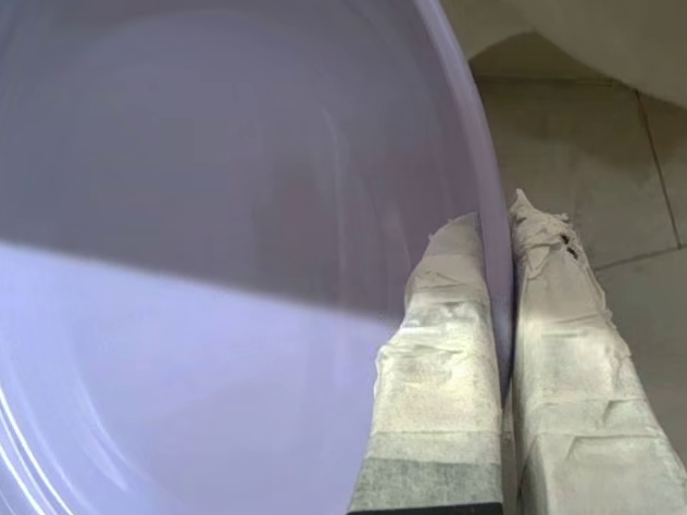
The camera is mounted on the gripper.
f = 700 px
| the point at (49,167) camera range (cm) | 21.2 |
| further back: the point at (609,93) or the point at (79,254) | point at (609,93) |
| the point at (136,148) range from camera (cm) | 19.8 |
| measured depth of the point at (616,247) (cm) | 64.7 |
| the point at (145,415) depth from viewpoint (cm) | 20.4 |
